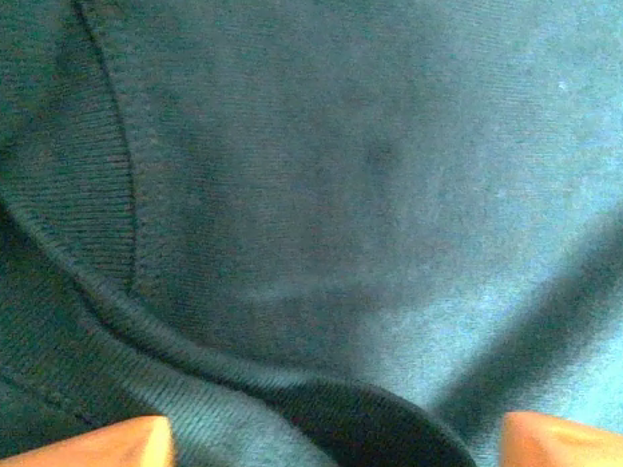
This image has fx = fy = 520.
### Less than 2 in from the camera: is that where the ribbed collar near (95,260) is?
No.

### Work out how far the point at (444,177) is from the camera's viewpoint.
Approximately 4.3 in.

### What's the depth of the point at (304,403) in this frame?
Approximately 3.8 in.

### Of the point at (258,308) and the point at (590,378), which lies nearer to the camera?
The point at (258,308).

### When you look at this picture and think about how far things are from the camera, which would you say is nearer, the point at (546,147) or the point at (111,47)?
The point at (111,47).

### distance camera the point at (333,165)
Approximately 4.1 in.

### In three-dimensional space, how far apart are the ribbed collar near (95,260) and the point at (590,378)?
Approximately 4.8 in.

